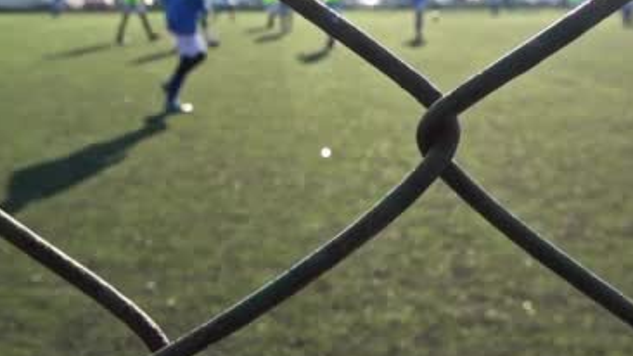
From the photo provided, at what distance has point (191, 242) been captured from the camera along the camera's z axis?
206 inches

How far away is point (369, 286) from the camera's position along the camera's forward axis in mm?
4495

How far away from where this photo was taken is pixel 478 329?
3.96 metres

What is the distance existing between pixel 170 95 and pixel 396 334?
23.2ft

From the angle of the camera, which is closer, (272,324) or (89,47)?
(272,324)

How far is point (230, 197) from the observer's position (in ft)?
20.7

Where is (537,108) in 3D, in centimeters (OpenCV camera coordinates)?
(299, -95, 1088)

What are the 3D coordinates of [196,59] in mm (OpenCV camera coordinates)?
(-1509, -1486, 9900)

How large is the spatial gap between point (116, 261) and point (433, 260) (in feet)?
6.39

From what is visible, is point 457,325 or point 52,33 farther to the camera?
point 52,33

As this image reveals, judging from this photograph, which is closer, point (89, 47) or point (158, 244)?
point (158, 244)

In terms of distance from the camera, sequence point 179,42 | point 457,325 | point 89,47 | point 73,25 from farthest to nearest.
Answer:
point 73,25
point 89,47
point 179,42
point 457,325

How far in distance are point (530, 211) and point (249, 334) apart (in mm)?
2894

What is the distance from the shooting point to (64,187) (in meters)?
6.63

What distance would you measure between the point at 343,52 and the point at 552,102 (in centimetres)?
818

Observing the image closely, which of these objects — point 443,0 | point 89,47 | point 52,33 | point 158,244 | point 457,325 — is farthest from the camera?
point 443,0

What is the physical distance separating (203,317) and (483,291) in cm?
154

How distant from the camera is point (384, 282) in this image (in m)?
4.56

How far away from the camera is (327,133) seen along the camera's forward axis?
29.4 ft

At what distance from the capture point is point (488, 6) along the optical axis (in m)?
55.3

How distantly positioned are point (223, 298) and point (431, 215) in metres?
2.11

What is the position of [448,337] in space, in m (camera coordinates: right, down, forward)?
(0.63, 0.76, 3.86)

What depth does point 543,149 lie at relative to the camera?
26.7ft
